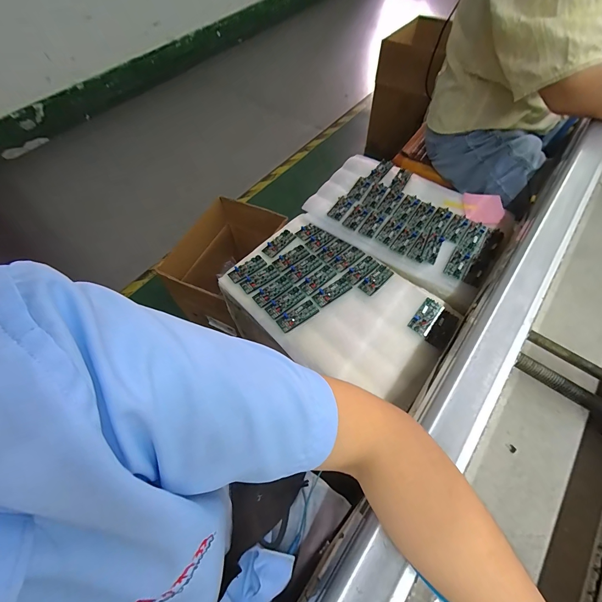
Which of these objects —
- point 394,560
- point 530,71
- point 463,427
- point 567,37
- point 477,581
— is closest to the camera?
point 477,581

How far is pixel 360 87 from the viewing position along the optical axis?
2.37 meters

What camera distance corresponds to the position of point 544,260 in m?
0.38

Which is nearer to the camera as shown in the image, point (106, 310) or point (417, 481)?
point (106, 310)

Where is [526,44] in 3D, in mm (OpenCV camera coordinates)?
(411, -468, 556)

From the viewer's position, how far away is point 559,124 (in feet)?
2.75

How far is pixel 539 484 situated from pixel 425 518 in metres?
0.26

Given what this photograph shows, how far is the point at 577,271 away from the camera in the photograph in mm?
516

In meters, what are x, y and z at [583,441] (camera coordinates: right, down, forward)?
(0.358, 0.179, 0.387)

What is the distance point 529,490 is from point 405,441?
0.840 ft

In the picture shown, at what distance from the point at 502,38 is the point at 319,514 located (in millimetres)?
892

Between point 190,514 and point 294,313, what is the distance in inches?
18.46

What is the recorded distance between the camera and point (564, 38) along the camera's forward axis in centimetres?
51.5

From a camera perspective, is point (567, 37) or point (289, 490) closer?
point (289, 490)

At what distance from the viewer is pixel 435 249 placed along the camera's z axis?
2.152 ft

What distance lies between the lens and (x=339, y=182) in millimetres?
793

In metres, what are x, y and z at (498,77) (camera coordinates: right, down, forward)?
(0.463, -0.524, 0.716)

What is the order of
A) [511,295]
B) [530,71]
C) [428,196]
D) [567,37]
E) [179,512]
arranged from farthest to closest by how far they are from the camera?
1. [428,196]
2. [530,71]
3. [567,37]
4. [511,295]
5. [179,512]

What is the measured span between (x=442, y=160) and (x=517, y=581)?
930mm

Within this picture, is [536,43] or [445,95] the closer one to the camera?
[536,43]

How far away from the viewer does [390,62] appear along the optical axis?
1.42m

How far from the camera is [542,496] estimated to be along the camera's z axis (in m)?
0.35

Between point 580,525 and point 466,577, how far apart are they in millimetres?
255
